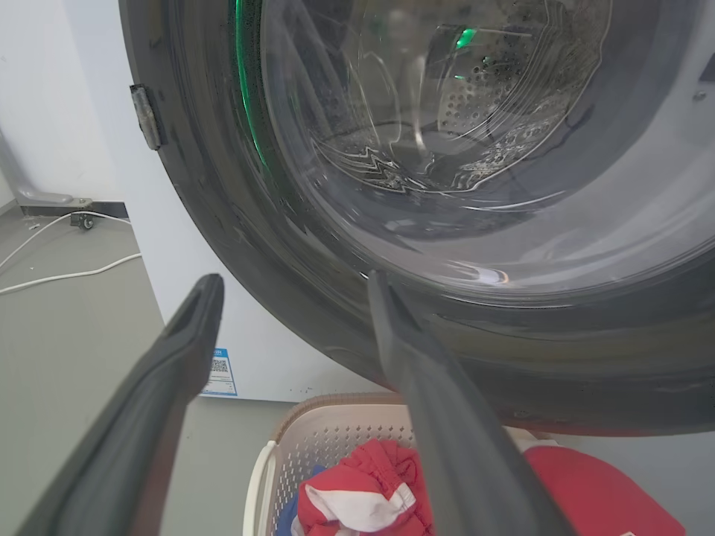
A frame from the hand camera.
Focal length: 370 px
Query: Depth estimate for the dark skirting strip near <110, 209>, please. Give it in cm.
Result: Its depth is about 96.2 cm.
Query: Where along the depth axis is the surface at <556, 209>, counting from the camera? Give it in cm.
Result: The surface at <556, 209> sits about 36.6 cm away.
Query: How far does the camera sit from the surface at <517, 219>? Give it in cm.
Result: The camera is 37.1 cm from the surface at <517, 219>.
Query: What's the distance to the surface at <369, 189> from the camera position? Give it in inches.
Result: 14.5 in, roughly.
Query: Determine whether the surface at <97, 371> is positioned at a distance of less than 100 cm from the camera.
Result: Yes.
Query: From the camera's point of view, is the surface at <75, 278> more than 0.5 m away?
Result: Yes.
